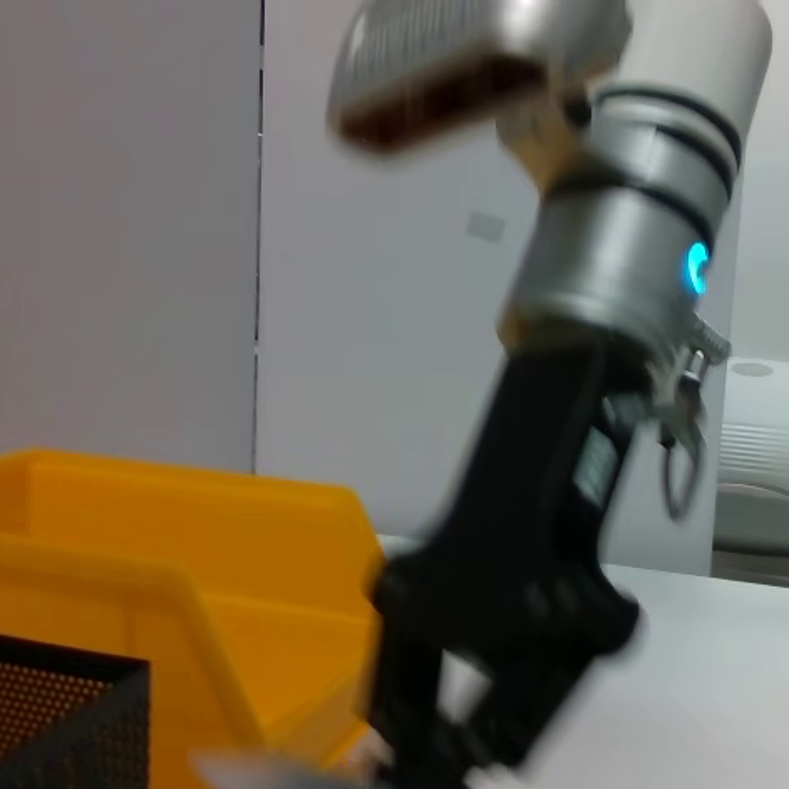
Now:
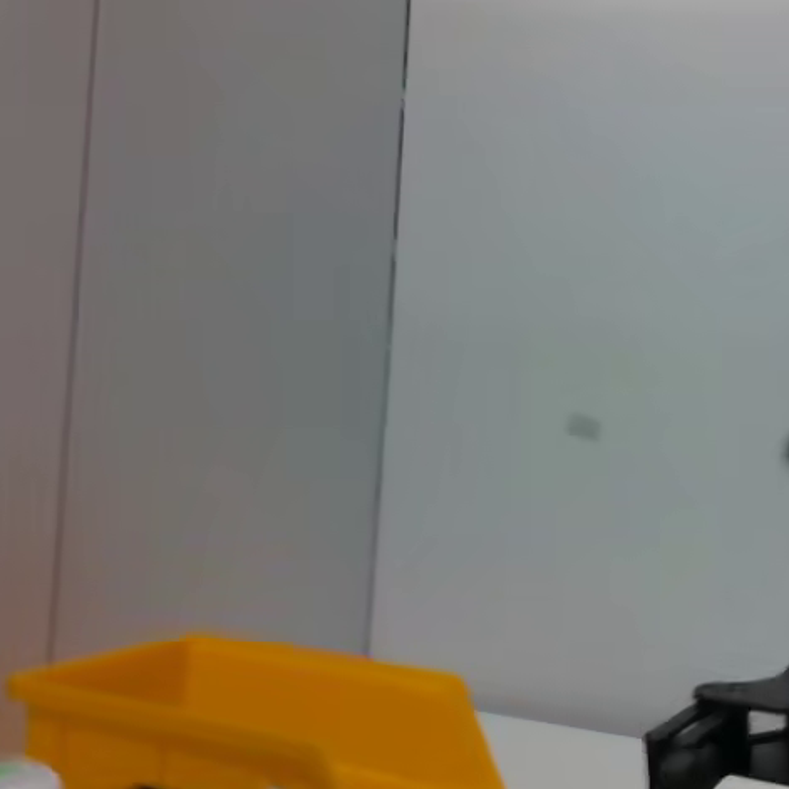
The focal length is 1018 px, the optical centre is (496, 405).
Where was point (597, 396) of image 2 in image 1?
[499, 192]
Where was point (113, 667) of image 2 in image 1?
out of view
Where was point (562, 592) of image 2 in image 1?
[461, 408]
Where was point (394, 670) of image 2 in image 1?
[277, 486]
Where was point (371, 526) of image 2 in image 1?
[247, 340]
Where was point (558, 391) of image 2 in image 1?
[456, 186]
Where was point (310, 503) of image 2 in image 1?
[174, 311]
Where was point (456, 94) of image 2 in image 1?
out of view
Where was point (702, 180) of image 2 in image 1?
out of view
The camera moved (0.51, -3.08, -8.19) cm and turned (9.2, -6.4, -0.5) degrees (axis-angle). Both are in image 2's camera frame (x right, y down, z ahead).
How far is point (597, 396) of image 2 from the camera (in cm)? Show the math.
Match in image 1: (499, 192)
Lens distortion: small
Corrected for the turn = (499, 192) rotated by (-9.2, 6.4, 0.5) degrees = (613, 358)
Disparity in y = 358 - 396 = -38 px
Pixels from centre = 358 - 405 = -47 px
Depth = (focal length * move down - pixels from centre * move ahead) / disparity = (1018 * (-3.08) - (-47) * (-8.19)) / (-38) = (-3135.44 - 384.93) / (-38) = -3520.37 / (-38) = 92.6 cm
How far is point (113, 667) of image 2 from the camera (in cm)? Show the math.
Match in image 1: out of view, so can't triangulate
Depth by eye ~ 55.9 cm
